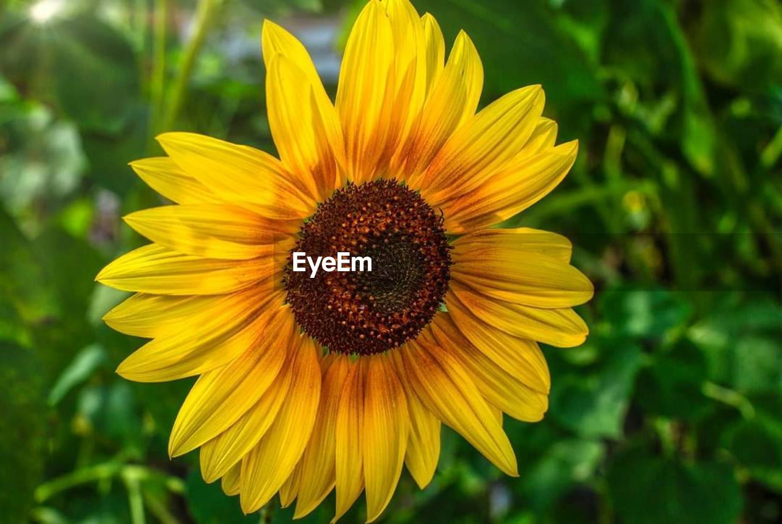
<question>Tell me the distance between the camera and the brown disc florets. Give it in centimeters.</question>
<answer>33</answer>
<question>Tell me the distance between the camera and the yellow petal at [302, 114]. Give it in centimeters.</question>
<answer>31</answer>
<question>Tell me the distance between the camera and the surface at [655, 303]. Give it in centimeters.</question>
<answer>49</answer>
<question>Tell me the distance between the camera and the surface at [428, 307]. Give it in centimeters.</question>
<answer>33</answer>
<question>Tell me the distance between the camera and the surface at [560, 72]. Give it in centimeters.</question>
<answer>45</answer>
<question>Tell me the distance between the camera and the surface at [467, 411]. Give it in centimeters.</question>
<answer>33</answer>
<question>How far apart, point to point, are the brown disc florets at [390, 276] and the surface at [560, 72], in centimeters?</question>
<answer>16</answer>
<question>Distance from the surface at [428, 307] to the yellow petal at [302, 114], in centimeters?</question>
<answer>8</answer>
